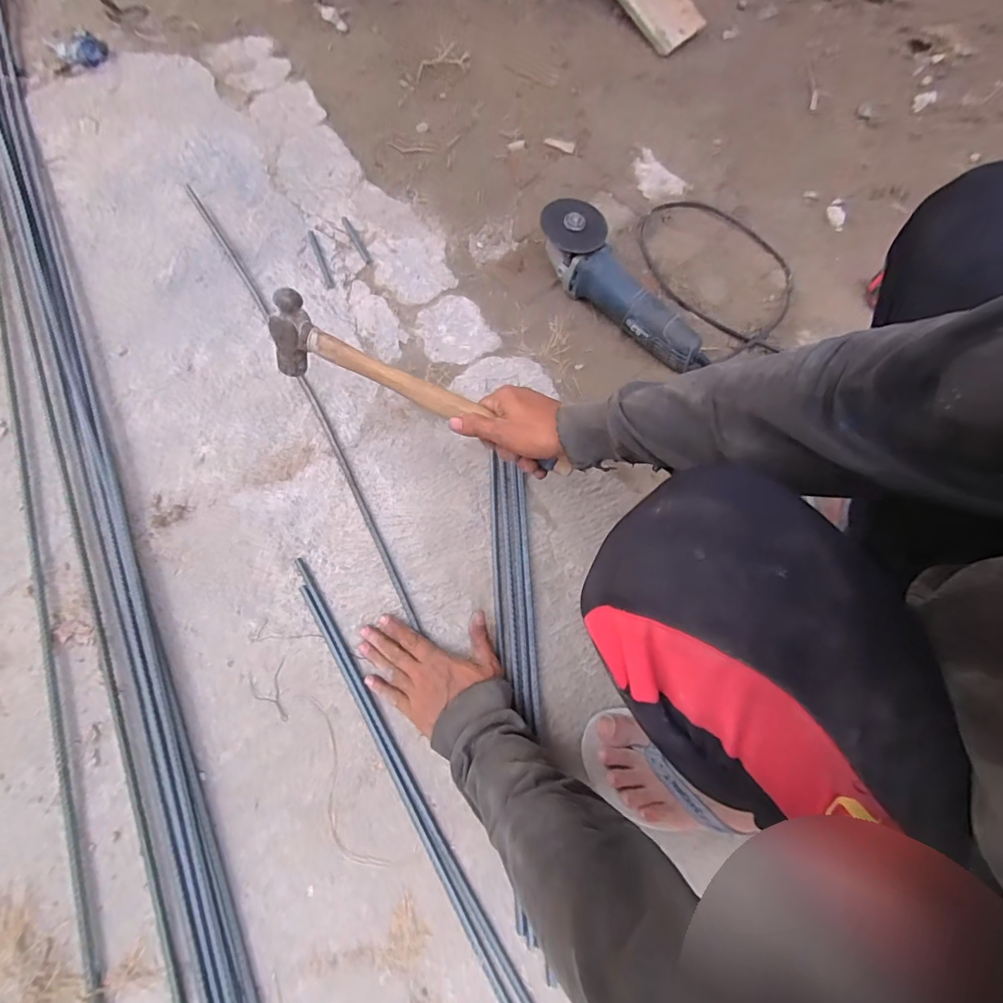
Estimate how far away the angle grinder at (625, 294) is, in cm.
70.3
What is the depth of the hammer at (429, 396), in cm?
50.7
